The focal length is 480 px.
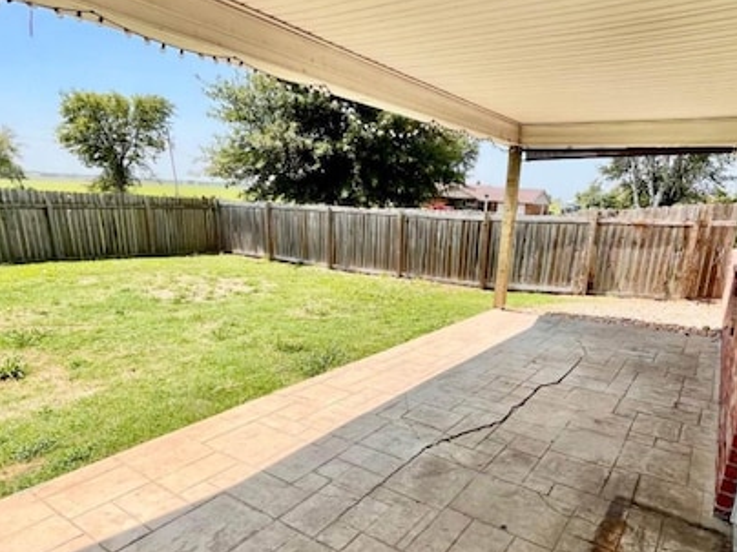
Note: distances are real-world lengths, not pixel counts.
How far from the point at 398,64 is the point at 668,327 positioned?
183 inches

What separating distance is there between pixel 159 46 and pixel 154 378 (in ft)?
8.63

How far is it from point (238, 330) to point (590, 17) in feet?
15.1

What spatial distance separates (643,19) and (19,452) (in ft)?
14.0

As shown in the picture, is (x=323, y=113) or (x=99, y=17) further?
(x=323, y=113)

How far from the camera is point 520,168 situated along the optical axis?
6327 millimetres

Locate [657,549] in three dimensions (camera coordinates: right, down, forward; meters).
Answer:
(1.34, 1.27, 1.97)

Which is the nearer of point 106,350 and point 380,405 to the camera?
point 380,405

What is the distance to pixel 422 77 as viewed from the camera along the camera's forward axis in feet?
13.3

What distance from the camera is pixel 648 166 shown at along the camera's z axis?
24.3 meters

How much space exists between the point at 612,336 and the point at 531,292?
3146mm

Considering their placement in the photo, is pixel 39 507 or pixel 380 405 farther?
pixel 380 405

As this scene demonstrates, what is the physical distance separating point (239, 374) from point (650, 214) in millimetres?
7974

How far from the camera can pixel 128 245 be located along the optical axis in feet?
39.0

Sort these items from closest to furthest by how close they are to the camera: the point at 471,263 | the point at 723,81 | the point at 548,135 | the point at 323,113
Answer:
the point at 723,81 < the point at 548,135 < the point at 471,263 < the point at 323,113

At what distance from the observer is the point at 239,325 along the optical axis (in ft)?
19.6

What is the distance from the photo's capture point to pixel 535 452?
9.22 feet

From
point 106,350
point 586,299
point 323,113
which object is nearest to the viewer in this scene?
point 106,350

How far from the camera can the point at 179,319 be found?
20.3 ft

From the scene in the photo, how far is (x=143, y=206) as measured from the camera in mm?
11996

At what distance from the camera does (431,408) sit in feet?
11.4

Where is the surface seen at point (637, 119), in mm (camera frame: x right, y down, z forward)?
(3002, -1711, 5214)

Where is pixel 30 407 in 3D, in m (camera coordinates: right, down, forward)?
(-2.40, 0.97, 3.67)
